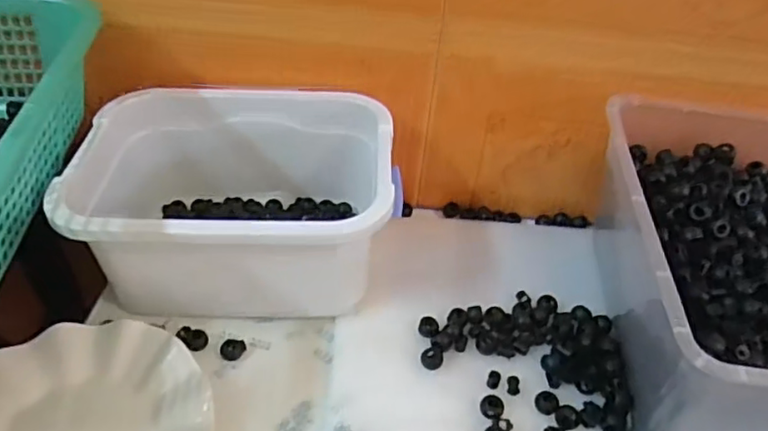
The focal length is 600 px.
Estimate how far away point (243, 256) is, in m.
0.455
